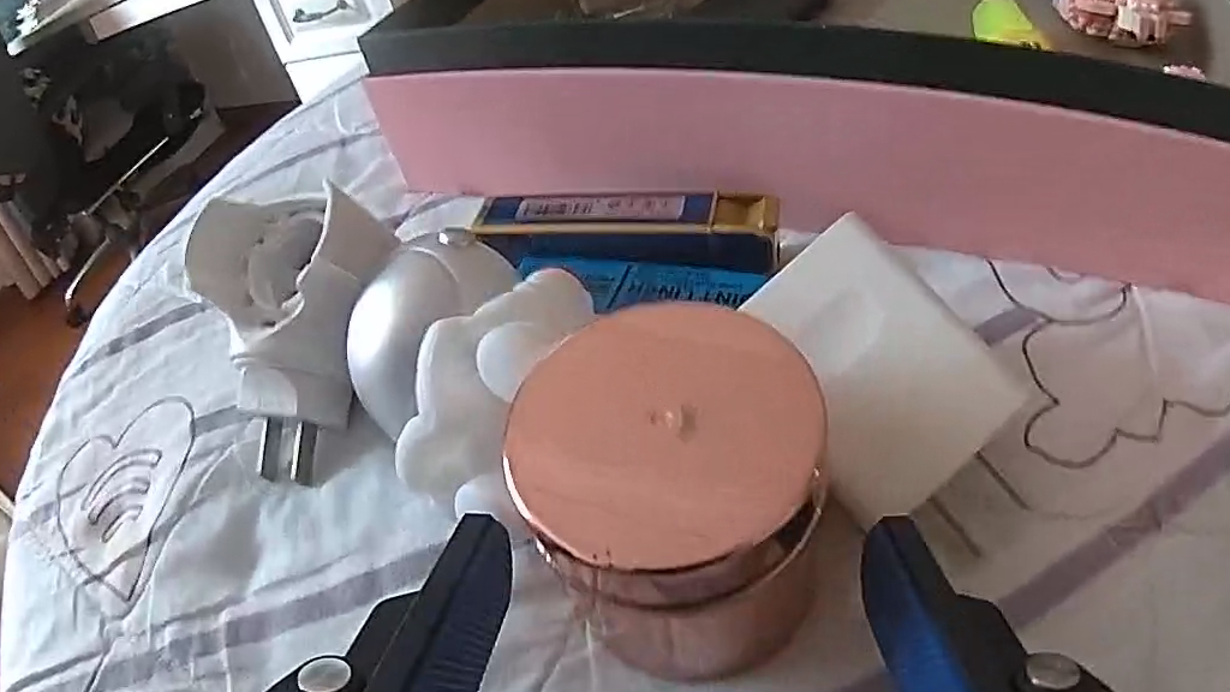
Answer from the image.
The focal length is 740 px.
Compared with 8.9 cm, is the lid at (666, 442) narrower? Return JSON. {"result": true}
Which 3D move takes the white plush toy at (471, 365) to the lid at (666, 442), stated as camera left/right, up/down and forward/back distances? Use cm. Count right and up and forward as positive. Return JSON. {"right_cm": 3.3, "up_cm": -1.0, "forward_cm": -2.1}
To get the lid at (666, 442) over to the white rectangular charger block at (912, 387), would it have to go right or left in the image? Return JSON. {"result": "right"}
